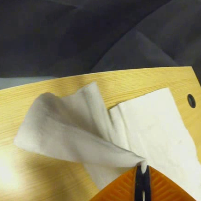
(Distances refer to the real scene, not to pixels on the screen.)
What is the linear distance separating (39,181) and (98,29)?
1.875ft

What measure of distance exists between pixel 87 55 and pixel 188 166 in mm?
679

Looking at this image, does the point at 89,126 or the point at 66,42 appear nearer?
the point at 89,126

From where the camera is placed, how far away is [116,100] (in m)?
0.33

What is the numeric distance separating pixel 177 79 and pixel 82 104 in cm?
37.5

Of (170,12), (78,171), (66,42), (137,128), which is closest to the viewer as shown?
(78,171)

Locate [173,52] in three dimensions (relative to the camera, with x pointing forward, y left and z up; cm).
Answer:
(56.8, -30.9, 25.0)

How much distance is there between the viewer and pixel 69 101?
268mm

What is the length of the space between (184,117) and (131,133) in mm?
230

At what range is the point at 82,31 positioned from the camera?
517 millimetres

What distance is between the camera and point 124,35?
590 millimetres

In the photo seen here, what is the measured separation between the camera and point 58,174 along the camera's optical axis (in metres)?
0.21

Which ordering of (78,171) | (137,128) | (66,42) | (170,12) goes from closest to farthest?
(78,171) → (137,128) → (170,12) → (66,42)

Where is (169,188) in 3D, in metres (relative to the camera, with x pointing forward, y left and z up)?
(0.083, -0.046, -0.076)

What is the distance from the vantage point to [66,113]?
0.819ft

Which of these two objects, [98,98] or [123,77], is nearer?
[98,98]

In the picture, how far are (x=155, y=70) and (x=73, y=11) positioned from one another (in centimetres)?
35.5

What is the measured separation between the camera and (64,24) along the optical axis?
1.481 feet

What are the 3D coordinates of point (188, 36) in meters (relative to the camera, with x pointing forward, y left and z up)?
(0.460, -0.326, 0.300)

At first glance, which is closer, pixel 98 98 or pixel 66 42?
pixel 98 98

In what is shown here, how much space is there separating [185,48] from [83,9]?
1.437 feet

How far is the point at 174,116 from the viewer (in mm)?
385

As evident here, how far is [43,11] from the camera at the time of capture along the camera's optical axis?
1.176 ft
